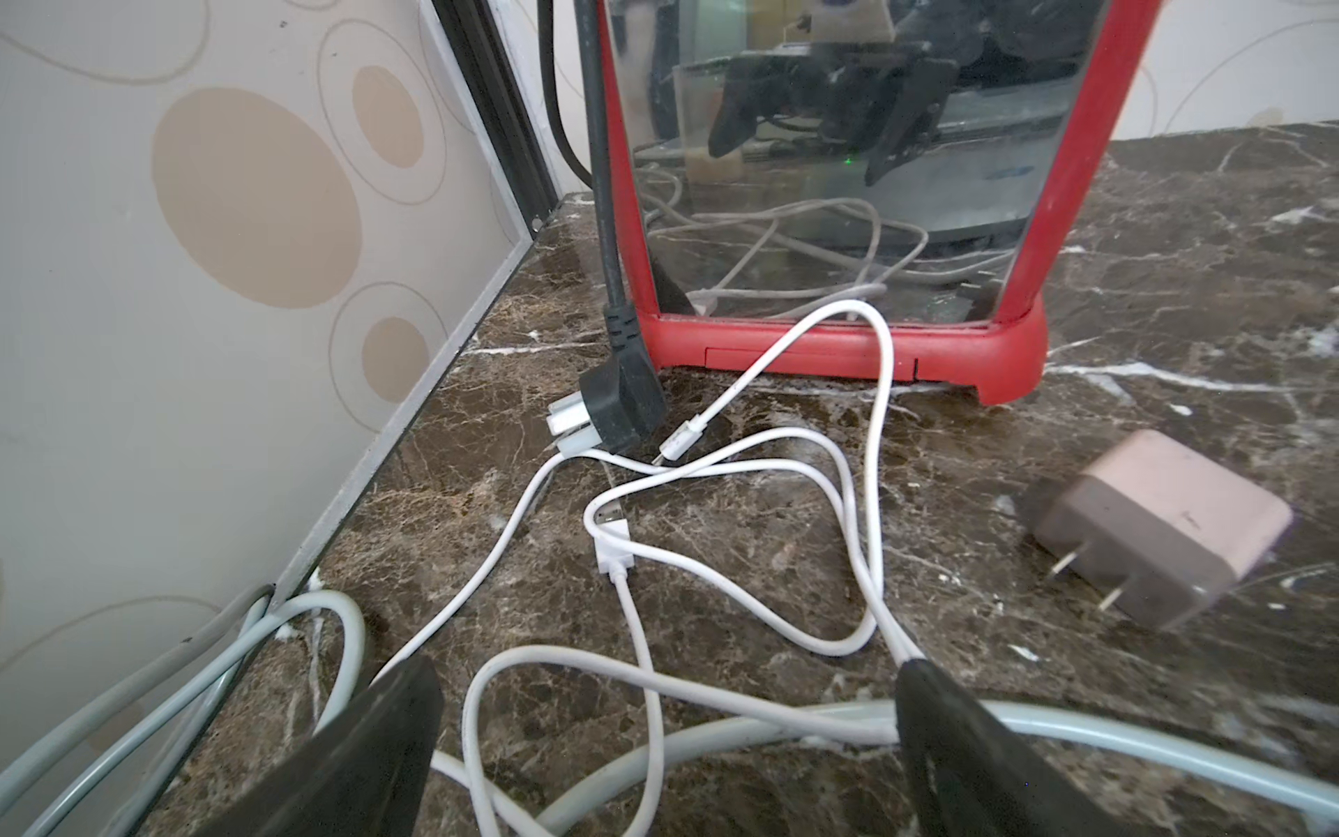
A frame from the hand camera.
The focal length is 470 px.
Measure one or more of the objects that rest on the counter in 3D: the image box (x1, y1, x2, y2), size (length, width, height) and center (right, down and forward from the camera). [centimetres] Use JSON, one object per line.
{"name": "black power plug", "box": [580, 303, 667, 452], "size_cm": [3.5, 2.6, 6.4], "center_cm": [-1.8, -0.6, 20.3]}

